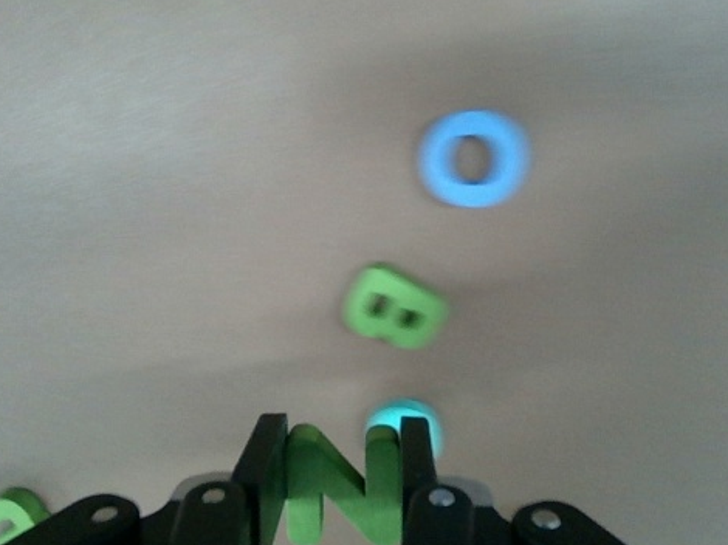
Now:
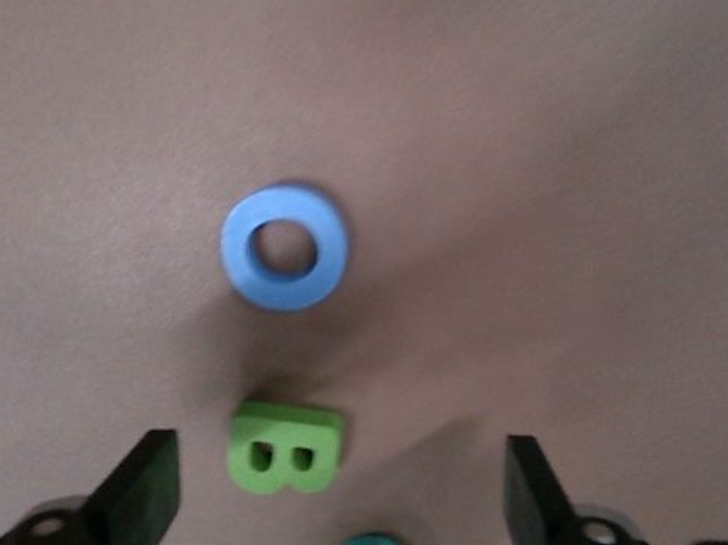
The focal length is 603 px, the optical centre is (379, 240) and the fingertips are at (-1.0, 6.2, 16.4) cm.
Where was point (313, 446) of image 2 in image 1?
[424, 312]
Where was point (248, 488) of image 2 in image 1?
[353, 328]
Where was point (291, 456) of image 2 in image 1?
[400, 315]
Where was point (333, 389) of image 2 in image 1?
[455, 278]
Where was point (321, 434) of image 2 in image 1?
[434, 305]
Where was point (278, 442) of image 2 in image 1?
[396, 299]
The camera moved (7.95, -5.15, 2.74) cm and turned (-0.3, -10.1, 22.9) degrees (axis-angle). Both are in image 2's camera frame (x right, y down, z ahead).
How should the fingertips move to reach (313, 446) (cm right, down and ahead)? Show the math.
Same point in image 1: (424, 312)
Lens distortion: small
Corrected for the turn = (424, 312) rotated by (0.3, 10.1, -22.9) degrees = (556, 266)
Parallax in x = 556 − 313 = 243 px
Pixels from centre = 556 − 379 = 177 px
Depth = (focal length × move right − pixels from centre × move ahead) / parallax = (603 × 7.95 − 177 × 2.74) / 243 = (4793.85 − 484.98) / 243 = 4308.87 / 243 = 17.7 cm
Right of the camera = (x − centre x) × depth / focal length = (313 − 379) × 17.7 / 603 = -1.9 cm
Down from the camera = (y − centre y) × depth / focal length = (446 − 240) × 17.7 / 603 = 6.0 cm
Offset = (right, down, depth) − fingertips = (-1.9, 6.0, 17.7) − (-1.0, 6.2, 16.4) = (-0.9, -0.2, 1.3) cm
Between the fingers? maybe
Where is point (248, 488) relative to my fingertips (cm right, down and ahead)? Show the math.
Same point in image 1: (353, 328)
Lens distortion: small
Corrected for the turn = (353, 328) rotated by (0.3, 10.1, -22.9) degrees = (493, 308)
Parallax in x = 493 − 248 = 245 px
Pixels from centre = 493 − 379 = 114 px
Depth = (focal length × move right − pixels from centre × move ahead) / parallax = (603 × 7.95 − 114 × 2.74) / 245 = (4793.85 − 312.36) / 245 = 4481.49 / 245 = 18.3 cm
Right of the camera = (x − centre x) × depth / focal length = (248 − 379) × 18.3 / 603 = -4.0 cm
Down from the camera = (y − centre y) × depth / focal length = (488 − 240) × 18.3 / 603 = 7.5 cm
Offset = (right, down, depth) − fingertips = (-4.0, 7.5, 18.3) − (-1.0, 6.2, 16.4) = (-3.0, 1.3, 1.9) cm
Between the fingers? no
